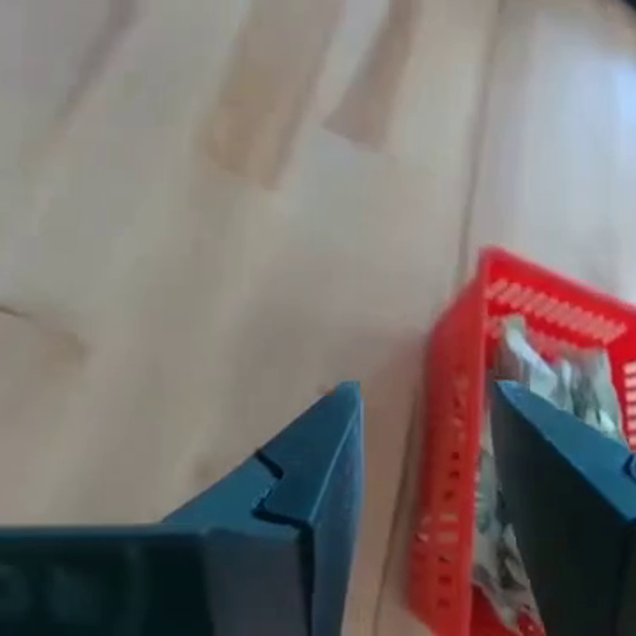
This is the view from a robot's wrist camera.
From what the wrist cam shows, up or down to be dead-on the bin at (x=453, y=469)? -> down
Operator question: is the bin at (x=453, y=469) to the gripper's left in this view? -> no
Forward gap along the approach axis between gripper tips and the bin at (x=453, y=469)? -> 0.080 meters
